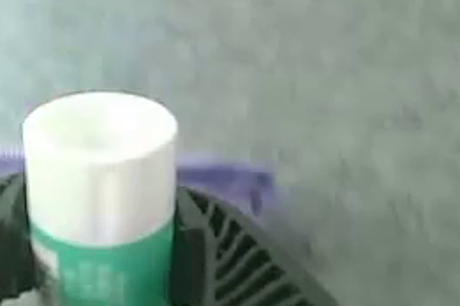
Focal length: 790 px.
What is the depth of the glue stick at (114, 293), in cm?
12.2
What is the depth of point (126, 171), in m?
0.110
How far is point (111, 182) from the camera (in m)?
0.110
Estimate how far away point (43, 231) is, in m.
0.118
